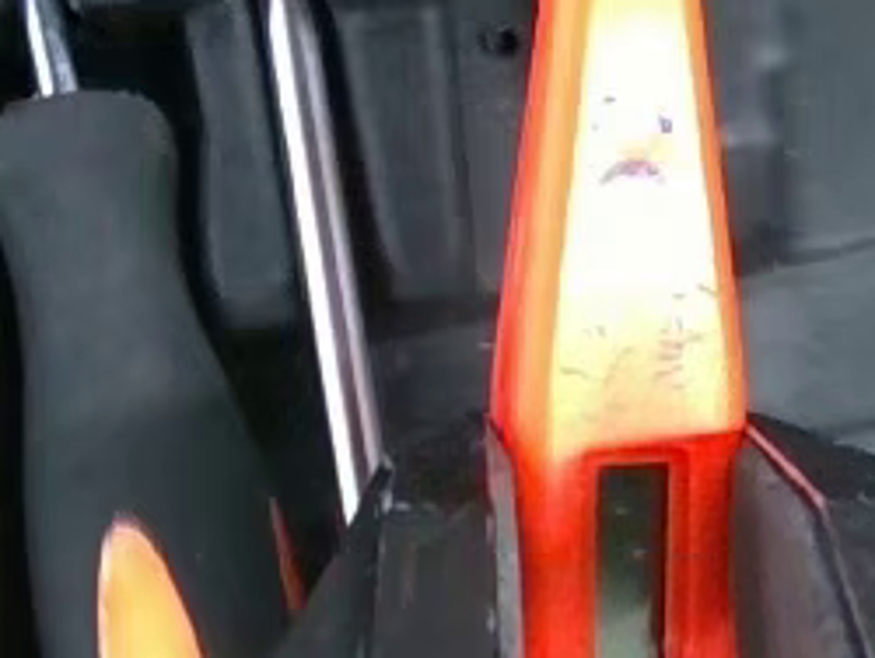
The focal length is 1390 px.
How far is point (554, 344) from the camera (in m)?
0.086
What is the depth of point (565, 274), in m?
0.086
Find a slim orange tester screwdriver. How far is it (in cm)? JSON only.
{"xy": [617, 330], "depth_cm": 8.7}
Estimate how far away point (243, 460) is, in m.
0.123
